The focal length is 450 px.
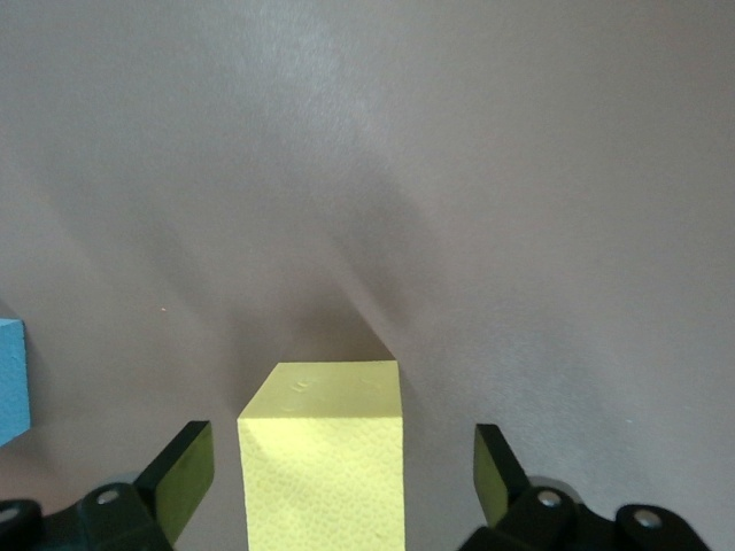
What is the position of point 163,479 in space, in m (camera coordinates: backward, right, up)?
(-0.116, -0.055, -0.052)

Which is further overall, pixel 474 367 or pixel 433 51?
pixel 474 367

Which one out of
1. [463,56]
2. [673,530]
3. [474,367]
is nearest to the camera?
[673,530]

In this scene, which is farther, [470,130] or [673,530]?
[470,130]

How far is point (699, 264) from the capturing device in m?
0.20

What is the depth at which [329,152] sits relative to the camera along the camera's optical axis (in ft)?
0.67

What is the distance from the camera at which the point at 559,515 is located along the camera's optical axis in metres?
0.10

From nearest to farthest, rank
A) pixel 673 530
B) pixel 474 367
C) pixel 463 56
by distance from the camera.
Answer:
pixel 673 530
pixel 463 56
pixel 474 367

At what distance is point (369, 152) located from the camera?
0.670 feet

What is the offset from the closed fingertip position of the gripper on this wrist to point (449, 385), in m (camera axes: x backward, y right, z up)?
(-0.056, 0.049, 0.010)

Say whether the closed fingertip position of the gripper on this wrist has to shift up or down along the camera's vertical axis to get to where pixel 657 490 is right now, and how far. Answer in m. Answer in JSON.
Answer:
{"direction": "down", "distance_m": 0.045}

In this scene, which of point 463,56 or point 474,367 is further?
point 474,367

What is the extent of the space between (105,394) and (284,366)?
98 mm

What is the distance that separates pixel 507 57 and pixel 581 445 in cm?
18.9

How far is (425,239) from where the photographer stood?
210 millimetres

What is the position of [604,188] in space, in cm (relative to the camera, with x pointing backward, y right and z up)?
(-20.2, 10.7, 4.2)

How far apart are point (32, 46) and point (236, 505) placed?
246 millimetres

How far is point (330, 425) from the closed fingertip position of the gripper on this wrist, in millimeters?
11

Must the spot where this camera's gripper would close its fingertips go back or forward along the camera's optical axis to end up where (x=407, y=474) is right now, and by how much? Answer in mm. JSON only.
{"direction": "forward", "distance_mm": 65}

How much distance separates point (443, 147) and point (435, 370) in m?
0.11

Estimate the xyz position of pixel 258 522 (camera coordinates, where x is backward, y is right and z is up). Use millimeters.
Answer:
(-168, -43, -92)

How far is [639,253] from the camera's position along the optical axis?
206mm

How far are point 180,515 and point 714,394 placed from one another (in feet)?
0.79

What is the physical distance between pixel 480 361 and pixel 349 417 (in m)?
0.08

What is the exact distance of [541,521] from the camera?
9.6 centimetres

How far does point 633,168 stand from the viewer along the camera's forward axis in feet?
0.66

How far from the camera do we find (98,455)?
0.774ft
